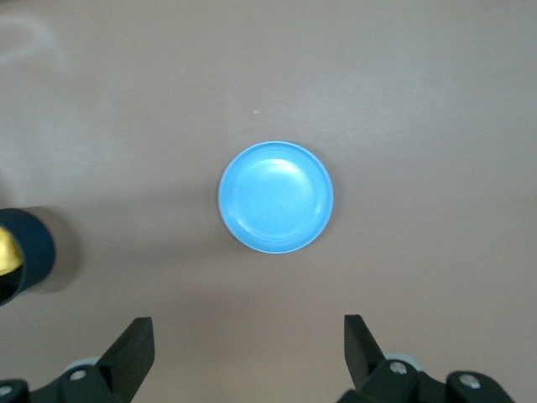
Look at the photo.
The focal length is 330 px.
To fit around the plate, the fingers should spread 19.9 cm.
